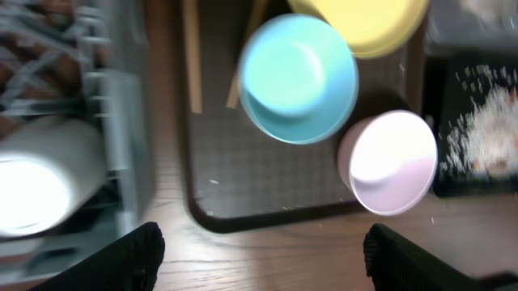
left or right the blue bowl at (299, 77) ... right
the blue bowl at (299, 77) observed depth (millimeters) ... 293
